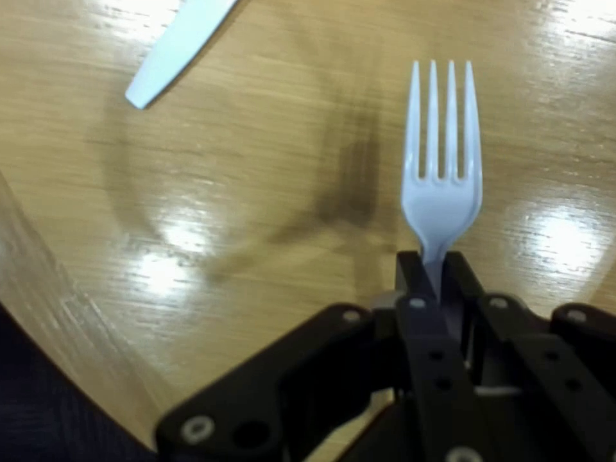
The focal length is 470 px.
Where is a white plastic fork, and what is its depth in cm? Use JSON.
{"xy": [443, 199], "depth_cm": 16.2}
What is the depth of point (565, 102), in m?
0.183
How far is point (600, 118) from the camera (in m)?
0.186
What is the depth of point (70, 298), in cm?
18.9
